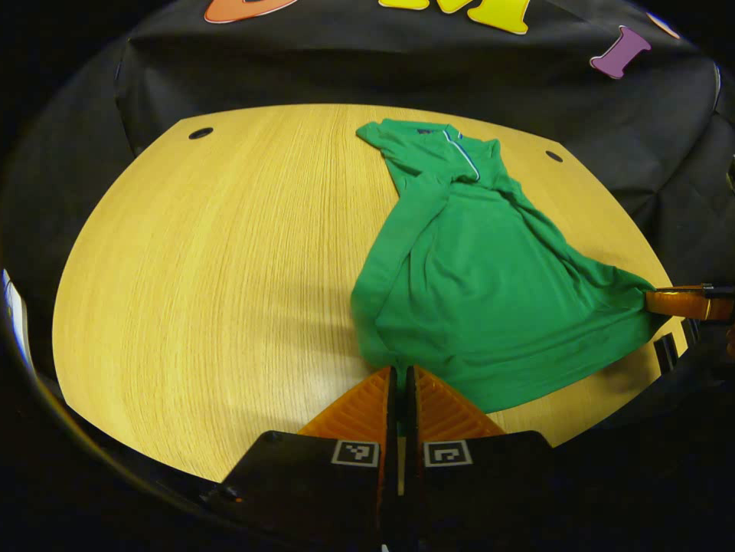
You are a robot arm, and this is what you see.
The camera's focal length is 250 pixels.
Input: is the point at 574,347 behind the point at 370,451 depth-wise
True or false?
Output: true
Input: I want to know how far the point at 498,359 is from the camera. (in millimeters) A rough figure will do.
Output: 152 millimeters
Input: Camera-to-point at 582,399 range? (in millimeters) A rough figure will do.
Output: 132 millimeters
